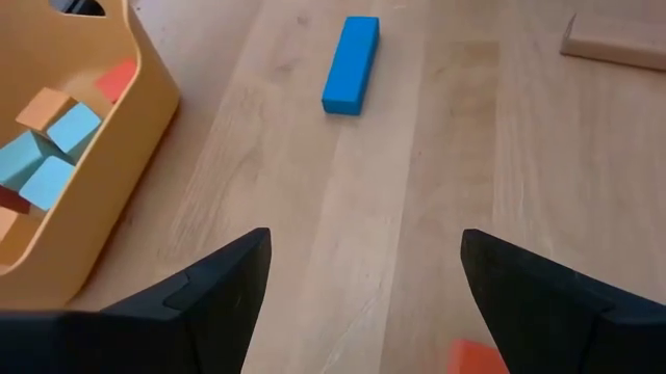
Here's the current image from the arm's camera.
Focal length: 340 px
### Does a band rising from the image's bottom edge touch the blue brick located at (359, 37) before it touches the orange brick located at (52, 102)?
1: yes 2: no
2

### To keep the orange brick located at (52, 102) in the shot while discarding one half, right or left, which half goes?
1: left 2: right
2

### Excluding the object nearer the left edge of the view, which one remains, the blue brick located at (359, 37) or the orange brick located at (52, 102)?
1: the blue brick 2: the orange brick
1

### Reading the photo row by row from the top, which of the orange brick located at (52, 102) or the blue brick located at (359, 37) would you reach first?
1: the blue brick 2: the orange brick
1

